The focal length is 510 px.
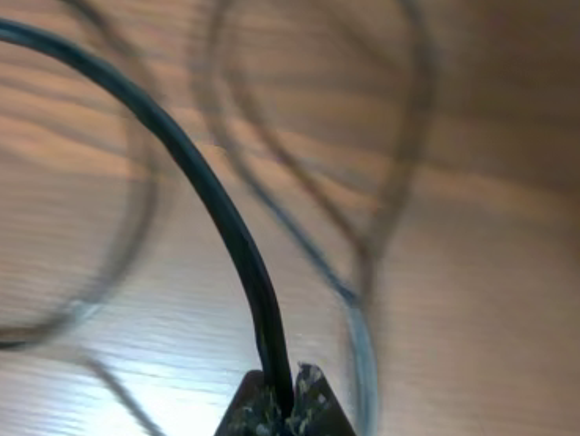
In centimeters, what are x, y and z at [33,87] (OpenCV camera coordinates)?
(-12.5, -6.4, 24.7)

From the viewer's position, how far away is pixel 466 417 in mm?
229

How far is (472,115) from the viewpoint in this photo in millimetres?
240

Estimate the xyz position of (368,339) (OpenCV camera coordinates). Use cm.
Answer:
(3.6, 5.5, 23.3)

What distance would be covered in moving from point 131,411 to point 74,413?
1.08 inches

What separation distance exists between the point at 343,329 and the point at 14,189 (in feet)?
0.56

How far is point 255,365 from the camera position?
232 millimetres

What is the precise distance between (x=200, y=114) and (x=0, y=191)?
10.4cm

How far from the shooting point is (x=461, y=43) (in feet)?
0.80

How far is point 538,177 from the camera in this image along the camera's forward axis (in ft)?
0.78

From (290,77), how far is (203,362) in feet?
0.46

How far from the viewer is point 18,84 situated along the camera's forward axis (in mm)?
247

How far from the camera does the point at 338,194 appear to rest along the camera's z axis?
23.8 cm

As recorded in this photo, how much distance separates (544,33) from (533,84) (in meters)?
0.02

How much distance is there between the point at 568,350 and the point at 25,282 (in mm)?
253

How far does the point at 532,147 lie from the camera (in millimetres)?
238

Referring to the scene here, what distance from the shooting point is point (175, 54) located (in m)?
0.25

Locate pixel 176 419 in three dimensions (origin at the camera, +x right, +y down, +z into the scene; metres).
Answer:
(-0.053, 0.094, 0.232)
